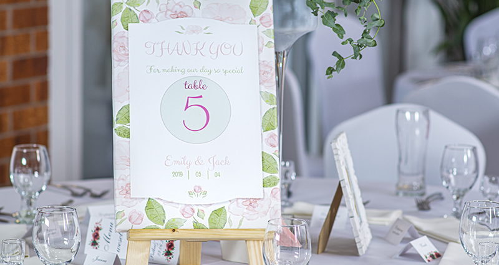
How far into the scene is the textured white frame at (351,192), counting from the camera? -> 1.342 m
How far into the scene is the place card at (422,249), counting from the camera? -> 1.326 m
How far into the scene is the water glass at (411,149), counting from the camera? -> 1.802 m
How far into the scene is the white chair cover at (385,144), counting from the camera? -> 2.080 m
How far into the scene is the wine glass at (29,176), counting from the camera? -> 1.515 m
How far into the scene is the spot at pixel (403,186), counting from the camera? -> 1.759 m
